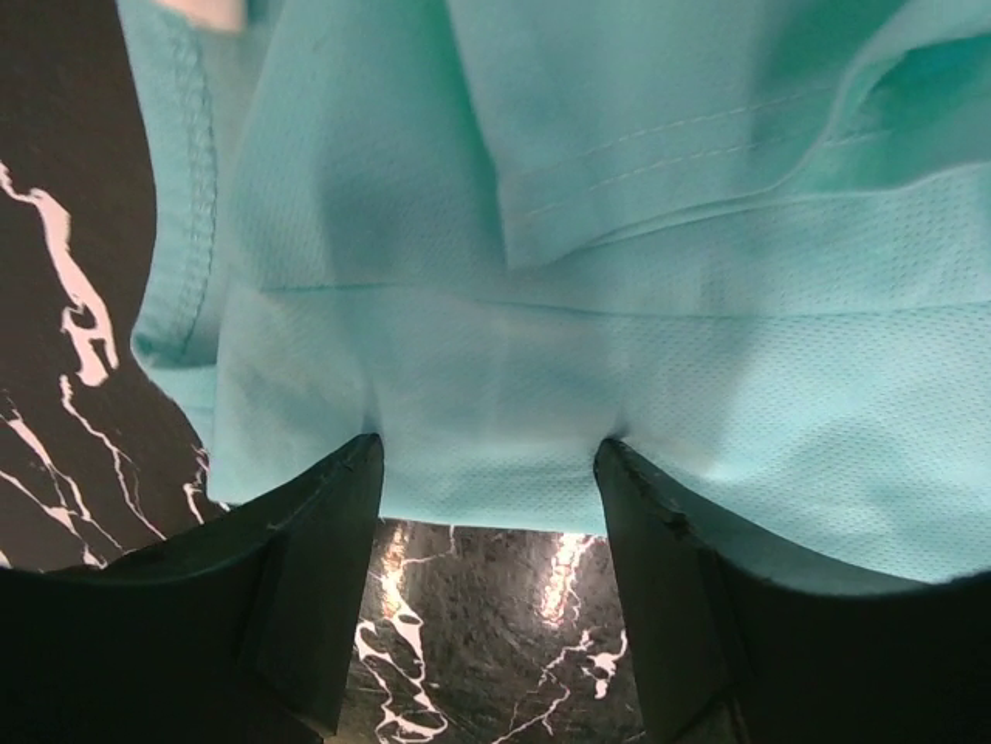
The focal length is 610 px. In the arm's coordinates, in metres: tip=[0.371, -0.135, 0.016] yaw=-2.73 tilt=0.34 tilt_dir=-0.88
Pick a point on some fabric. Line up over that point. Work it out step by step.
Fabric: at (497, 236)
Spot straight below the gripper: (490, 456)
Gap right in the image ≈ 0.000 m
Gap up in the image ≈ 0.056 m
Image right, in the arm's axes = (cos(yaw), sin(yaw)) = (cos(-2.73), sin(-2.73)) = (-0.916, -0.400)
Image up, in the arm's axes = (-sin(yaw), cos(yaw)) = (0.400, -0.916)
Move = gap right · image right + gap up · image up = 0.000 · (-0.916, -0.400) + 0.056 · (0.400, -0.916) = (0.022, -0.051) m
New position = tip + move = (0.371, -0.135) + (0.022, -0.051) = (0.393, -0.186) m
Distance to move = √(0.022² + (-0.051)²) = 0.056 m
Already lined up (within 0.02 m)? 0.056 ≥ 0.02, so no
